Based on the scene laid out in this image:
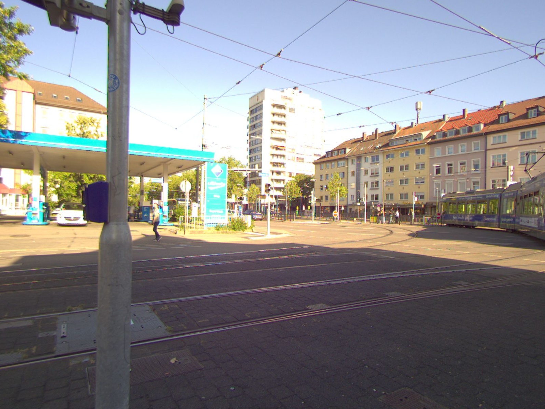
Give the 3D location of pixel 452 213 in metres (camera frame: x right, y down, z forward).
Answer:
(17.95, 0.92, 34.08)

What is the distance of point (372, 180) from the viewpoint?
247 ft

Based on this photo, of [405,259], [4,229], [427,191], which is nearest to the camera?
[405,259]

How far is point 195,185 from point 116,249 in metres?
23.2

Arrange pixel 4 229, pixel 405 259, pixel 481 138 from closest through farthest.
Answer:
1. pixel 405 259
2. pixel 4 229
3. pixel 481 138

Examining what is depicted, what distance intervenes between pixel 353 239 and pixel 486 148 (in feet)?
172

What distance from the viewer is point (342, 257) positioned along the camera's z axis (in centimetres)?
937

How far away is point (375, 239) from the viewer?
49.0 ft

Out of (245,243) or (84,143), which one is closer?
(245,243)

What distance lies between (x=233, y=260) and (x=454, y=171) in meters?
61.5

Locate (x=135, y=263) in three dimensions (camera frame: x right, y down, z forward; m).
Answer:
(-3.23, 1.34, 7.76)

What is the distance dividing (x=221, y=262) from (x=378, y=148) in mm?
70346

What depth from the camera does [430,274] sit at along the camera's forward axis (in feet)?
23.9

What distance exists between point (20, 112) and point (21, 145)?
118ft

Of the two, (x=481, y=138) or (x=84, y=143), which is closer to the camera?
(x=84, y=143)

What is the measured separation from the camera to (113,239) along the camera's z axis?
46.4ft

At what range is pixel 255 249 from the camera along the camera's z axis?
421 inches

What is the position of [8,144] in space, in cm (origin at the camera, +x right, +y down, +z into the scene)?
(-1570, -344, 1946)

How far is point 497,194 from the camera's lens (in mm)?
26754

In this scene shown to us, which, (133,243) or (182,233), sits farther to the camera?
(182,233)

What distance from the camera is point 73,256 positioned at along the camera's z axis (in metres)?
9.02

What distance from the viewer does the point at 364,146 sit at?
77981 mm

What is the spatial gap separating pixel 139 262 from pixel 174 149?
15988mm
